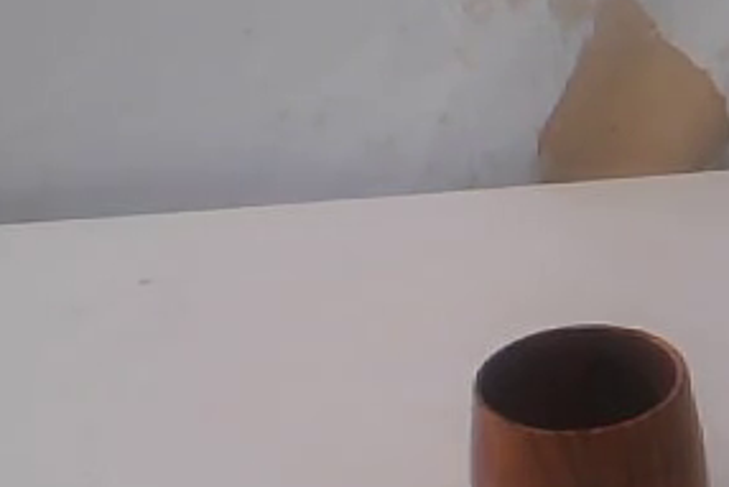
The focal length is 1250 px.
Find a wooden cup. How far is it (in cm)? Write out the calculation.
Location: (590, 447)
Edges: (472, 474), (707, 474)
Span in the image = 707 - 472 = 235 px
Physical span: about 7.2 cm
Depth = focal length * physical span / span in the image = 1250 * 7.2 / 235 = 38.3 cm
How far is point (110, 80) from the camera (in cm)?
73.2
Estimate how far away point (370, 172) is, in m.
0.748
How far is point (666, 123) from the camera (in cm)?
71.5
